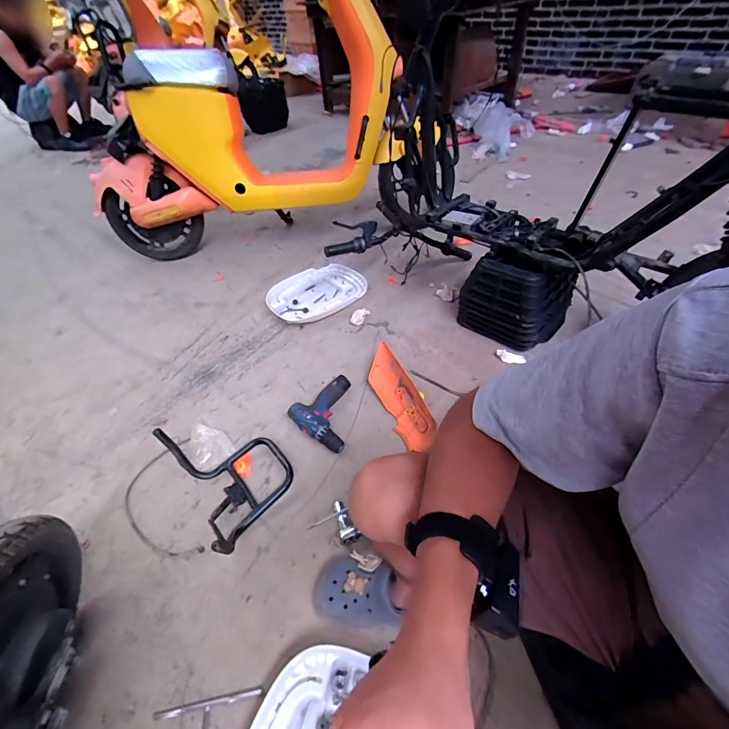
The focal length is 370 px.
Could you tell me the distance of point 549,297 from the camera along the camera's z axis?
1.045 meters

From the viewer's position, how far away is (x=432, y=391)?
3.424 feet

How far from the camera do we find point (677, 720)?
33.9cm

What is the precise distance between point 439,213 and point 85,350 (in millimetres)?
1258

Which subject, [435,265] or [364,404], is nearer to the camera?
[364,404]

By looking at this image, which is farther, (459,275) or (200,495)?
(459,275)

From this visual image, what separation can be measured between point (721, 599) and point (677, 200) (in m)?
0.815

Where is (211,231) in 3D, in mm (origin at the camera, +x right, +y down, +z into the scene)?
(-777, -674, 1868)

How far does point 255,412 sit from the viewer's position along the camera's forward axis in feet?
3.342

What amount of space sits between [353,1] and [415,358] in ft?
3.722

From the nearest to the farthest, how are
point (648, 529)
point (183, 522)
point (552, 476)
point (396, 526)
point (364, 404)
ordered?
point (648, 529) < point (552, 476) < point (396, 526) < point (183, 522) < point (364, 404)

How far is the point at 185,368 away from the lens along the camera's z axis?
117.0 cm

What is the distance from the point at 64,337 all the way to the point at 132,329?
0.814ft

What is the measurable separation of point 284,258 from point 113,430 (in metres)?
0.927

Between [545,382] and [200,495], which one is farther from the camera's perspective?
[200,495]

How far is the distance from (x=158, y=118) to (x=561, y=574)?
163.5 cm

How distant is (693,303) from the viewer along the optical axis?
0.651ft

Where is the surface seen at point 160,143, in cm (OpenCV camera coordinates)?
(-72.4, -78.4, 130.8)

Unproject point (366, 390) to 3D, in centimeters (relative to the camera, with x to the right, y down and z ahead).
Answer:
(0.6, 7.5, 105.1)

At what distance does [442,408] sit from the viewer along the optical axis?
3.240 feet

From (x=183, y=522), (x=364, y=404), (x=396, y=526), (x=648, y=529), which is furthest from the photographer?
(x=364, y=404)

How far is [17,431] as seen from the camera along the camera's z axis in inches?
40.66

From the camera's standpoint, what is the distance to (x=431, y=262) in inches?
61.88
